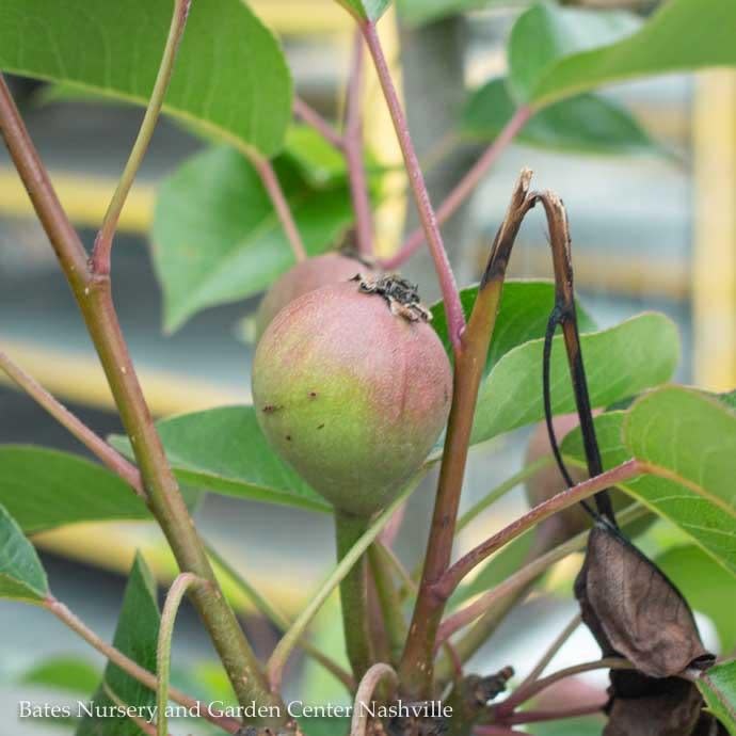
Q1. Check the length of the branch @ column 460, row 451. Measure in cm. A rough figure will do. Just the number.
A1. 8

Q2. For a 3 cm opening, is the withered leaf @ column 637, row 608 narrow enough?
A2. yes

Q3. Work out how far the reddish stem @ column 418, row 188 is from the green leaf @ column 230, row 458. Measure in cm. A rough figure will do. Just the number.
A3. 6

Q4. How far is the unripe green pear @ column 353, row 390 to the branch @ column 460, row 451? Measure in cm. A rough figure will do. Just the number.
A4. 2

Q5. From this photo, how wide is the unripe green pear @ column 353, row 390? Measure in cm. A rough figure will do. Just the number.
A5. 3

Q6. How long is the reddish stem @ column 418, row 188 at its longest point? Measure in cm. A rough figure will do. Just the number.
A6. 5

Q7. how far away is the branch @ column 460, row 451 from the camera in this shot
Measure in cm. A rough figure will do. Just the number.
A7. 26

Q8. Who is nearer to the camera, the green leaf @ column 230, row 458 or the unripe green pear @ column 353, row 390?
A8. unripe green pear

